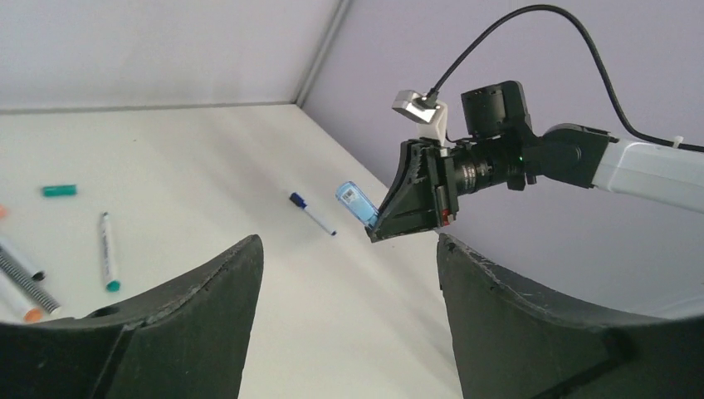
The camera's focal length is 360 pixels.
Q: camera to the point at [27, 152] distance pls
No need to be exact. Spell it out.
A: forty-five centimetres
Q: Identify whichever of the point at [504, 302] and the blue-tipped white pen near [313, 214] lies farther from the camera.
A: the blue-tipped white pen near [313, 214]
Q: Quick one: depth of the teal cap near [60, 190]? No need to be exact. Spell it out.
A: forty-two centimetres
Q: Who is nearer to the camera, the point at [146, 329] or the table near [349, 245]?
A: the point at [146, 329]
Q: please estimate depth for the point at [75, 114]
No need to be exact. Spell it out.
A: fifty-three centimetres
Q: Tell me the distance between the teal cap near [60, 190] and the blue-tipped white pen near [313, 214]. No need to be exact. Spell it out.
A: thirty-five centimetres
